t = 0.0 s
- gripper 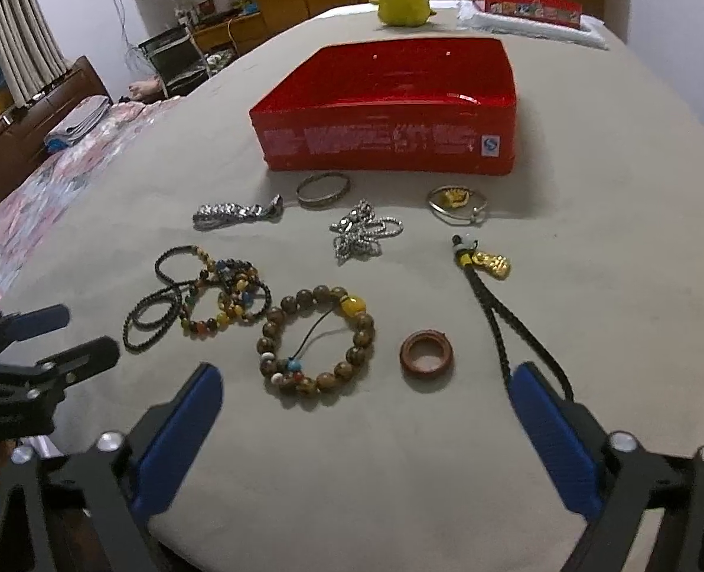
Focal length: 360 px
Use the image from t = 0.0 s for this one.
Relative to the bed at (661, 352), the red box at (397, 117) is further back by 11.4 cm.
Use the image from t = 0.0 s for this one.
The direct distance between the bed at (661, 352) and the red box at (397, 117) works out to 26.3 cm.
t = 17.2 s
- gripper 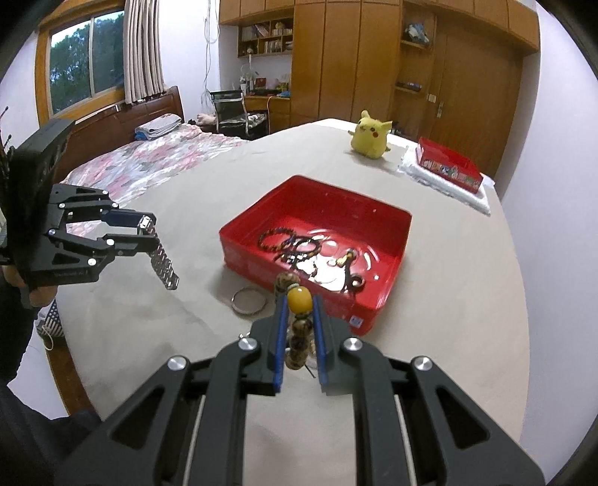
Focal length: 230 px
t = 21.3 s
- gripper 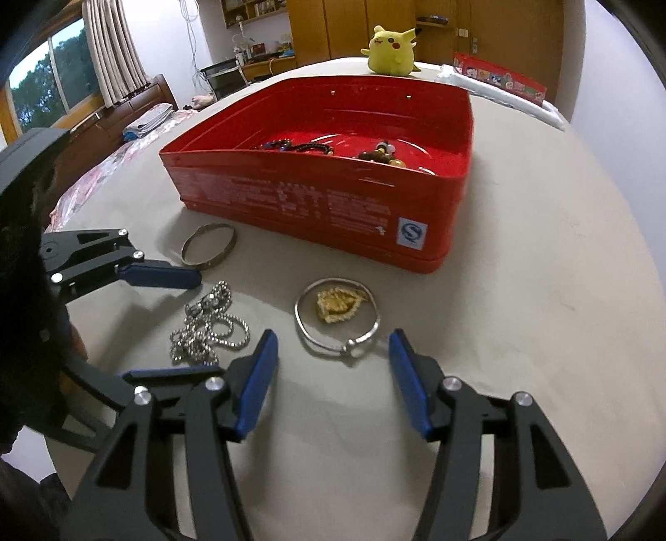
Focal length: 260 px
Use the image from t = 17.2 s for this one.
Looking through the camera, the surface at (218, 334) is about 27.2 cm away.
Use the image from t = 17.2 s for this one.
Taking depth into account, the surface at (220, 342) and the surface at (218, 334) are 1.2 cm apart.
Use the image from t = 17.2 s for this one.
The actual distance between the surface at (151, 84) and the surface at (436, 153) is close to 275.5 cm.
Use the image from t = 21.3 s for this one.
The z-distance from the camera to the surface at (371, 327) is 13.2 cm.
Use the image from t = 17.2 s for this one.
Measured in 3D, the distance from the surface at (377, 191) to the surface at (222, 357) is 57.7 cm.
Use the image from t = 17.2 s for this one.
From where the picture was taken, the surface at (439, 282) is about 35.2 cm away.
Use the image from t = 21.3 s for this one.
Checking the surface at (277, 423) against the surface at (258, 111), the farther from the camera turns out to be the surface at (258, 111).
